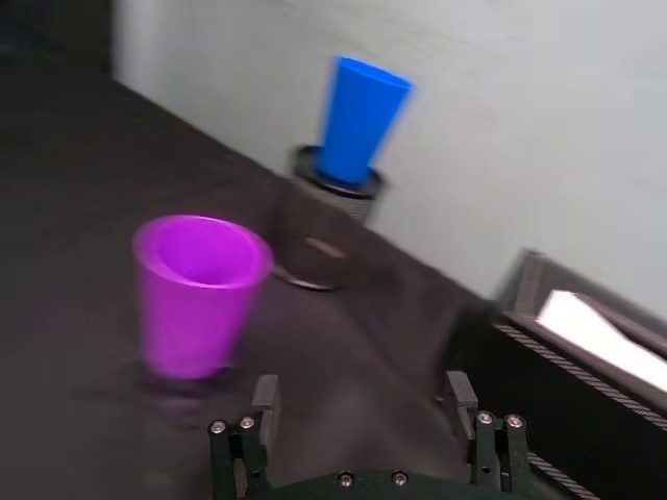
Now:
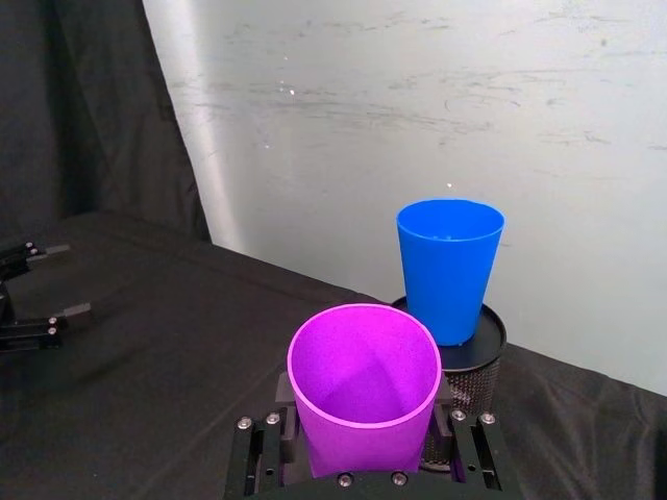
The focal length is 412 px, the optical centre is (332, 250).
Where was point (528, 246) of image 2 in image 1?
[415, 194]
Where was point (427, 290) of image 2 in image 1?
[343, 123]
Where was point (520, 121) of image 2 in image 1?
[443, 83]
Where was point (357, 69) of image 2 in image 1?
out of view
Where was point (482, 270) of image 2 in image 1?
[388, 120]
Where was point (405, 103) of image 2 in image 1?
[357, 33]
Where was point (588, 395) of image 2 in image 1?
[424, 279]
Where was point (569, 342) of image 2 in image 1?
hidden
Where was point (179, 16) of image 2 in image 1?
out of view
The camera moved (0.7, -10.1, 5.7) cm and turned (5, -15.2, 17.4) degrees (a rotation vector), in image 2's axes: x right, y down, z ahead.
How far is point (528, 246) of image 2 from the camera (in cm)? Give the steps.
Match in image 1: (415, 194)
Lens distortion: small
Without the rotation = (415, 194) rotated by (-5, 15.2, -17.4) degrees = (517, 185)
Disparity in y = 185 - 246 = -61 px
Pixels from centre = 185 - 250 = -65 px
Depth = (focal length × move down - pixels from centre × move ahead) / disparity = (412 × (-10.1) - (-65) × 5.7) / (-61) = (-4161.2 - (-370.5)) / (-61) = -3790.7 / (-61) = 62.1 cm
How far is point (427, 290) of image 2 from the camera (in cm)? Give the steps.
Match in image 1: (343, 123)
Lens distortion: small
Without the rotation = (343, 123) rotated by (-5, 15.2, -17.4) degrees = (418, 144)
Disparity in y = 144 - 290 = -146 px
Pixels from centre = 144 - 250 = -106 px
Depth = (focal length × move down - pixels from centre × move ahead) / disparity = (412 × (-10.1) - (-106) × 5.7) / (-146) = (-4161.2 - (-604.2)) / (-146) = -3557 / (-146) = 24.4 cm
